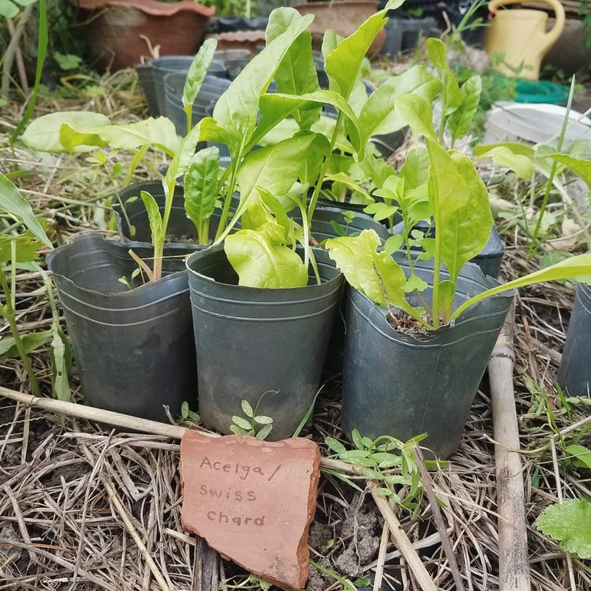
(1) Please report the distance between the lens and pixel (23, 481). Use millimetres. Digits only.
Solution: 533
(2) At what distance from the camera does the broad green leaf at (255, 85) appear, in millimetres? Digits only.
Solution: 536
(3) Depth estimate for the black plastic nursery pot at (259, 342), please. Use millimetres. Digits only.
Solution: 521
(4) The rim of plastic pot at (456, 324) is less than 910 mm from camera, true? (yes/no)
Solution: yes
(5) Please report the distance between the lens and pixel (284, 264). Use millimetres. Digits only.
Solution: 519
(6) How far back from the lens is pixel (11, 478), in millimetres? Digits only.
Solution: 534
